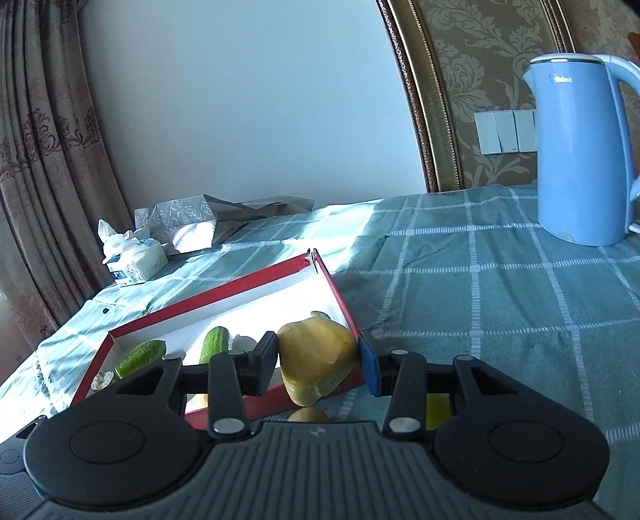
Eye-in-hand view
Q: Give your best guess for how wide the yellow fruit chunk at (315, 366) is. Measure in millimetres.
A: 36 millimetres
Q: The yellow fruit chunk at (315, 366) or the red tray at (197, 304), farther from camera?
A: the red tray
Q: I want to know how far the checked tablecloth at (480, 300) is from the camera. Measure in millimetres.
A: 253 millimetres
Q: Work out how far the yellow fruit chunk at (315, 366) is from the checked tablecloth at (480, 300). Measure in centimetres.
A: 20.4 centimetres
